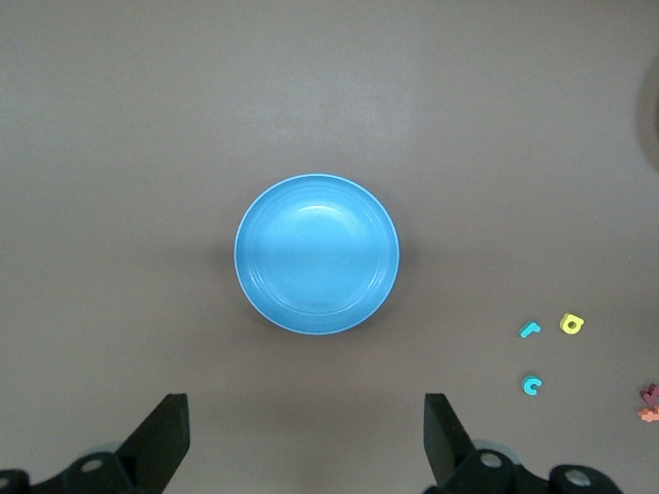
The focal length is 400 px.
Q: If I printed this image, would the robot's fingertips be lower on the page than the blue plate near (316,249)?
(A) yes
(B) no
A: A
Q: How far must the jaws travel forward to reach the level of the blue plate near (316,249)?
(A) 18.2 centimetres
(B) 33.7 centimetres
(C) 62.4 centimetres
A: B
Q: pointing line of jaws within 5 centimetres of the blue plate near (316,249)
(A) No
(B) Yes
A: B
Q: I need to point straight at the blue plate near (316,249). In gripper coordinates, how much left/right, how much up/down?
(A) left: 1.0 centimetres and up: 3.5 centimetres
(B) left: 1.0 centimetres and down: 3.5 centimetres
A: A
